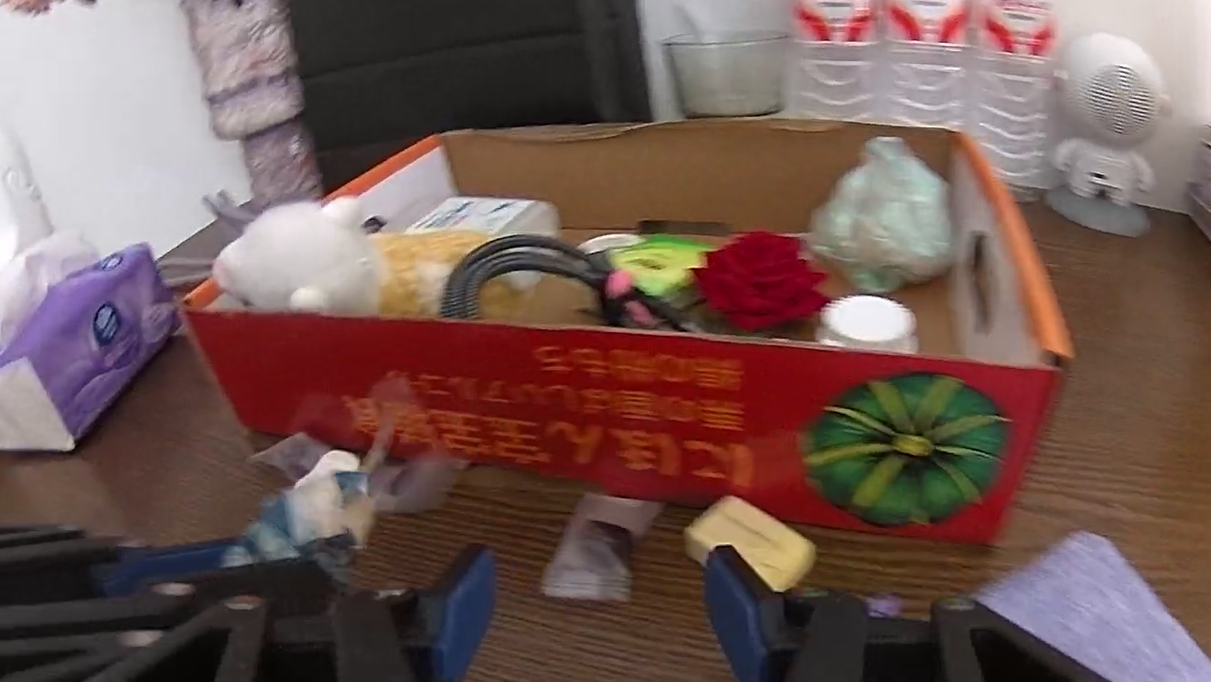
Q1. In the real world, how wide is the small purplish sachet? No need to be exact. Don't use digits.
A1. two centimetres

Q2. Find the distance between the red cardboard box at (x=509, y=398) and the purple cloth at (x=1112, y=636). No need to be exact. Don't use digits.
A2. twenty centimetres

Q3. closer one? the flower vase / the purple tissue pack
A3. the purple tissue pack

